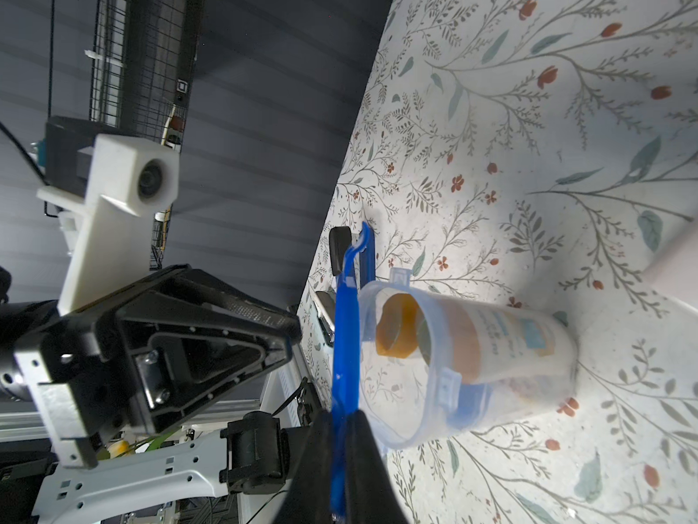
what is distance of the spot at pixel (281, 84) to the camera
A: 51.7 cm
B: 31.0 cm
A
Depth reading at the spot at pixel (633, 367)?
A: 8.4 cm
B: 4.0 cm
C: 18.0 cm
D: 38.3 cm
C
Checking: how far is the spot at pixel (678, 194) from my camera right now?
A: 11.9 cm
B: 8.2 cm
C: 17.3 cm
C
depth of the spot at pixel (612, 97)
A: 10.9 cm
B: 20.5 cm
B
Which of these two is further from the camera: the spot at pixel (221, 444), the spot at pixel (278, 44)?
A: the spot at pixel (278, 44)
B: the spot at pixel (221, 444)
A
Estimate how far from the lens the spot at pixel (655, 320) is.
A: 8.9 cm
B: 17.5 cm
B
